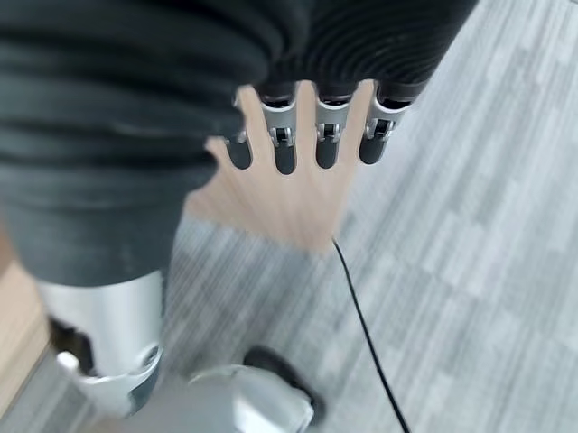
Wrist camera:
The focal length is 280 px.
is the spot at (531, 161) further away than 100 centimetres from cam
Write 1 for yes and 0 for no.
0
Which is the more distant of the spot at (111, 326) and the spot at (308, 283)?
the spot at (308, 283)
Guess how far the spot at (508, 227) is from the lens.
60.2 centimetres
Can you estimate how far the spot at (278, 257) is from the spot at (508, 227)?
48.9 centimetres
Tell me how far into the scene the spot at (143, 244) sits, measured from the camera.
6.2 centimetres
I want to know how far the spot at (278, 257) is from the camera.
58.9 centimetres
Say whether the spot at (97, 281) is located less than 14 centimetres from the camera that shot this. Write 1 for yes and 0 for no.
1
